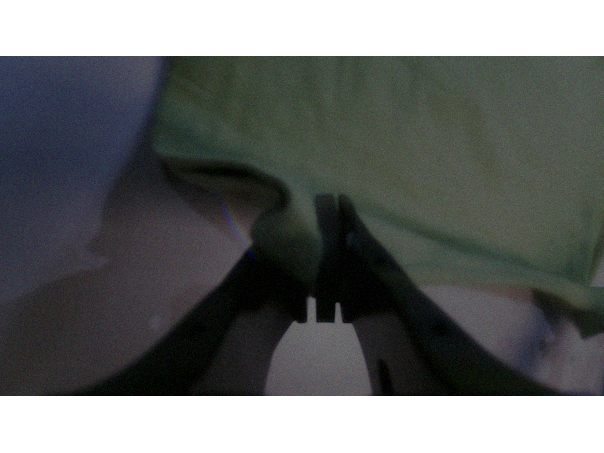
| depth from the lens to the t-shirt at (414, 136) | 23.3 centimeters |
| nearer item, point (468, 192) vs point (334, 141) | point (334, 141) |
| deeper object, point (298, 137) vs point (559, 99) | point (559, 99) |
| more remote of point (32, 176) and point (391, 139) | point (391, 139) |
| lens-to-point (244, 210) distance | 17.2 centimeters |
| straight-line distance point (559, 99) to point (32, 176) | 48.0 centimeters |
